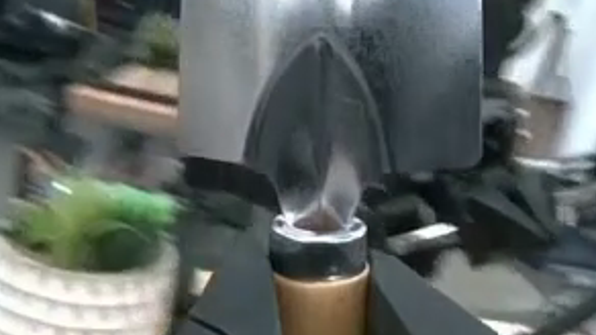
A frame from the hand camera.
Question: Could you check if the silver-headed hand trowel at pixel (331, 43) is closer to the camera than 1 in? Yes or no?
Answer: no

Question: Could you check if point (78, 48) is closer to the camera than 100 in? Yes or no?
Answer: no

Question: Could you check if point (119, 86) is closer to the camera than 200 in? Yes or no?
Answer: yes

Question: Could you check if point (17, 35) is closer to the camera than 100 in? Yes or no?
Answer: no

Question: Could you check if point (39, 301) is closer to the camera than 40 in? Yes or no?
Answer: yes

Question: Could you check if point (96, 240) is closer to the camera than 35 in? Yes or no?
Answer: yes

